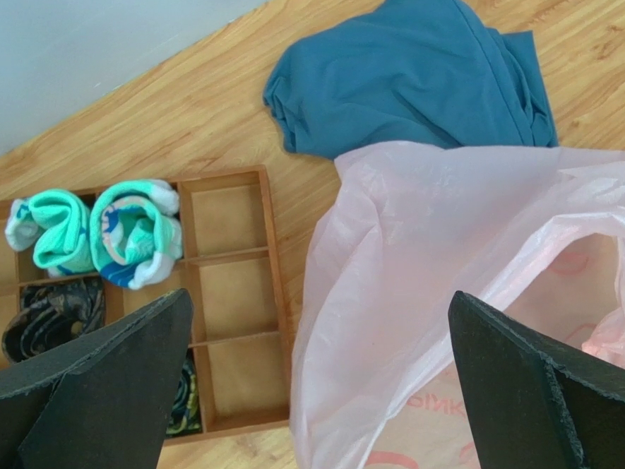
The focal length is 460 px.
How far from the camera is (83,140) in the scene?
1.751ft

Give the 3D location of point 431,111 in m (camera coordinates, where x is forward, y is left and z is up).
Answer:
(0.493, -0.128, 0.132)

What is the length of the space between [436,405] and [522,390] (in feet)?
1.327

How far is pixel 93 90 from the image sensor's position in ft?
1.734

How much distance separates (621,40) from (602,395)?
2.146 ft

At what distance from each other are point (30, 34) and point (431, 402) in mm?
522

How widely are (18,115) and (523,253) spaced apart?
51.4 centimetres

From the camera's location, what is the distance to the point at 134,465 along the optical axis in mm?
104

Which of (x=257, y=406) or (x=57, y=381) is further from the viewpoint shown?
(x=257, y=406)

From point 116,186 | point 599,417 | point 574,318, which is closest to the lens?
point 599,417

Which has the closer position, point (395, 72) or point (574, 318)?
point (574, 318)

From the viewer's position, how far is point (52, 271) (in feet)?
1.522

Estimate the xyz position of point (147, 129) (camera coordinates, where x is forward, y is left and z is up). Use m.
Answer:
(0.536, 0.191, 0.121)

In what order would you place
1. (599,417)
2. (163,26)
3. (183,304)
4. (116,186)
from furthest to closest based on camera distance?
(163,26), (116,186), (183,304), (599,417)

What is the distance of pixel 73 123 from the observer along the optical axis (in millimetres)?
537

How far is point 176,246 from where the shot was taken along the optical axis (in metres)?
0.453

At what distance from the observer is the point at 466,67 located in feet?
1.643

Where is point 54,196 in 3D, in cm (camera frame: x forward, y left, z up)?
(41.6, 23.2, 3.4)

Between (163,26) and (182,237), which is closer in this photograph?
(182,237)

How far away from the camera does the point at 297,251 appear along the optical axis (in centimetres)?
50.9

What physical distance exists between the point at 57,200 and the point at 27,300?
0.352ft

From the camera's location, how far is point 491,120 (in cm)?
49.3

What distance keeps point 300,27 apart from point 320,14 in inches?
1.20
